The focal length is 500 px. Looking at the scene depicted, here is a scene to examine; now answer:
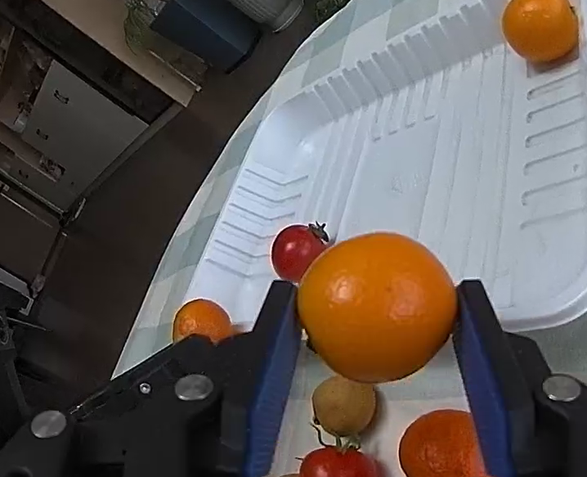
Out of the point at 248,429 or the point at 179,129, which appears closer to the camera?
the point at 248,429

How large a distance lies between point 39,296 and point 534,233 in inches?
196.38

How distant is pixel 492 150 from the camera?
198 mm

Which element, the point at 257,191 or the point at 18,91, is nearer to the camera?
the point at 257,191

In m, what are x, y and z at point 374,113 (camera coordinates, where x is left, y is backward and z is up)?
(-0.047, -0.288, 0.074)

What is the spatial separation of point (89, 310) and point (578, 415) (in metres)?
2.79

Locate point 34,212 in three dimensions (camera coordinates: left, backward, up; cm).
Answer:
(260.3, -456.8, 17.6)

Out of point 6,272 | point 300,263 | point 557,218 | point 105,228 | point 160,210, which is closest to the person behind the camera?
point 557,218

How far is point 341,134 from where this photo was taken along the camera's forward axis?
0.31 m

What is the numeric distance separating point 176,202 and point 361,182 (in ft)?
6.33

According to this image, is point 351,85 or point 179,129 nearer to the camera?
point 351,85

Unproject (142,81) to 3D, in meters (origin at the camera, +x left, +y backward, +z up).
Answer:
(0.931, -2.833, 0.906)

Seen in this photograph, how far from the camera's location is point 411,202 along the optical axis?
0.740ft

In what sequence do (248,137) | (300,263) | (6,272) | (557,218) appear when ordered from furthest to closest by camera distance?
(6,272) > (248,137) > (300,263) > (557,218)

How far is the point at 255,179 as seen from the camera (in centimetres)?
33.5

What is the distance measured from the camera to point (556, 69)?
18.6cm

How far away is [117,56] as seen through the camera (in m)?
2.59

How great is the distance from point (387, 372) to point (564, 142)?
0.401 ft

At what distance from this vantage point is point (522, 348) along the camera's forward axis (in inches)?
3.46

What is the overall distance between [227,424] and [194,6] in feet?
7.55

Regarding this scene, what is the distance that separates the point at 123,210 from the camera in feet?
9.59

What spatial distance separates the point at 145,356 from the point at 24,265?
4.71 meters

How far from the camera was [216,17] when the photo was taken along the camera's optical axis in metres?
2.13
